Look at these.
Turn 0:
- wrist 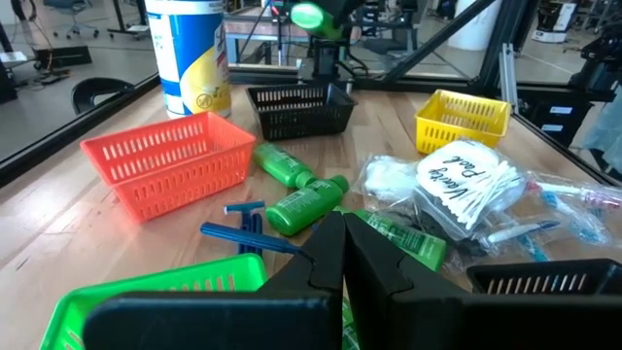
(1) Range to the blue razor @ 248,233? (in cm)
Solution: 28.4
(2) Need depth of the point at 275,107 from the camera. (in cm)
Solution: 53.8
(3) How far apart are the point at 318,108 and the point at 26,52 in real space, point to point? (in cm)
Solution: 469.8
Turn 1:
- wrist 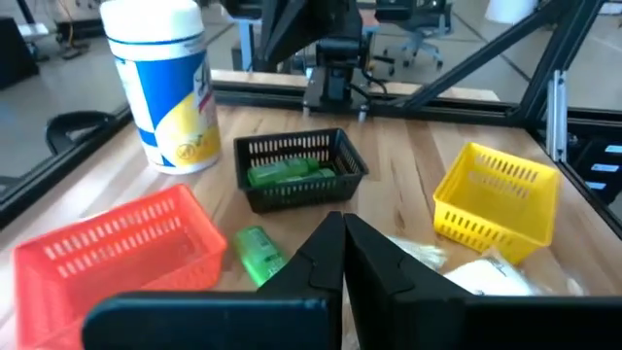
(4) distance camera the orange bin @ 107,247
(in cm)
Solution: 32.3
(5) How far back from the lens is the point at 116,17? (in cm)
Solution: 33.3
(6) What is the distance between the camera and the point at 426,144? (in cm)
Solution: 54.8
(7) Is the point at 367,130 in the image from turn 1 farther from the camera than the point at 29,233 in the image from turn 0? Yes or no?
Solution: yes
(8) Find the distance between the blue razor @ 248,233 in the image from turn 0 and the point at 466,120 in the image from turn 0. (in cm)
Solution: 43.1
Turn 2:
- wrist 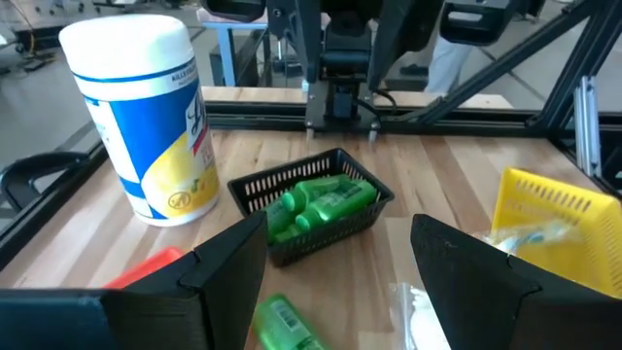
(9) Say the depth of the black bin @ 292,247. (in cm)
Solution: 30.4
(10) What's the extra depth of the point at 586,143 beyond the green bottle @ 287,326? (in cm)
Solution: 21.5
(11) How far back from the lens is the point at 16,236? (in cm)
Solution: 33.9
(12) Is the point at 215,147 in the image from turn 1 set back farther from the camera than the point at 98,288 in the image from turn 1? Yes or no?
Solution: yes
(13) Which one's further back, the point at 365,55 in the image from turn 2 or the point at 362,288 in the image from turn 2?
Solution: point at 365,55 in the image from turn 2
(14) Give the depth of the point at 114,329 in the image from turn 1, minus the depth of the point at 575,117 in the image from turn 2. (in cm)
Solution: -45.3
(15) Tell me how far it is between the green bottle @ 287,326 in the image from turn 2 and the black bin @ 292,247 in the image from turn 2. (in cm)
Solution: 7.2
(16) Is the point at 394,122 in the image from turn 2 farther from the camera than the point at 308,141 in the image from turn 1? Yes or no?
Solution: yes
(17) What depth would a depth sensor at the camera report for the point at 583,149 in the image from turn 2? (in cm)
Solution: 47.3
